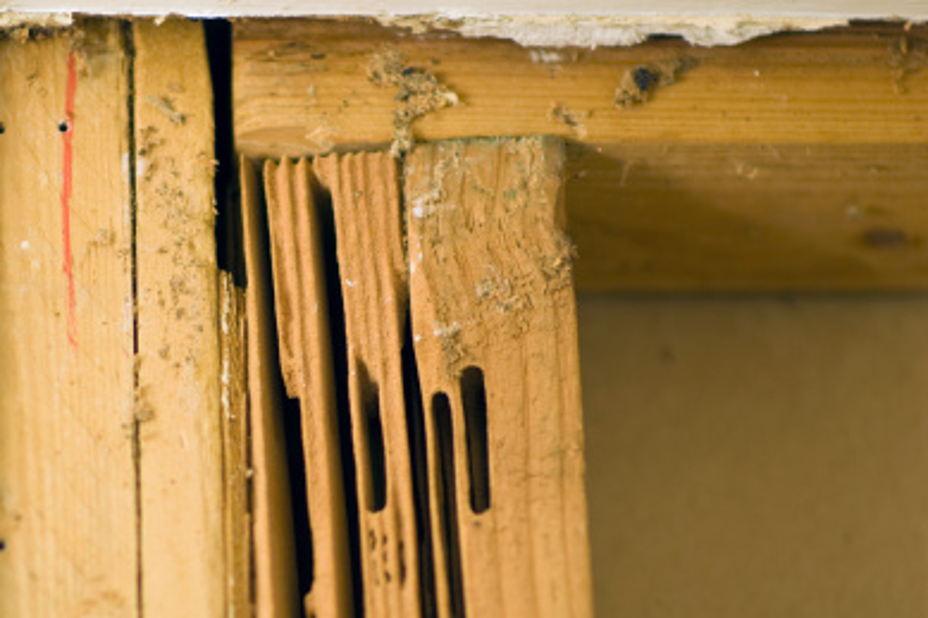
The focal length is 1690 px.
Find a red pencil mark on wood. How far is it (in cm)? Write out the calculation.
Location: (67, 196)
Endpoints: (67, 53), (72, 344)
Size in the image = sqrt((72 - 67)^2 + (344 - 53)^2) = 291 px
True size: about 8.1 cm
Depth = focal length * true size / size in the image = 1690 * 8.1 / 291 = 47.0 cm
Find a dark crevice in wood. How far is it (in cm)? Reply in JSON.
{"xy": [456, 581], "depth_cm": 44.0}
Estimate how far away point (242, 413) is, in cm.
45.2
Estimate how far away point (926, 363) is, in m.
0.59
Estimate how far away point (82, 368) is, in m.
0.45
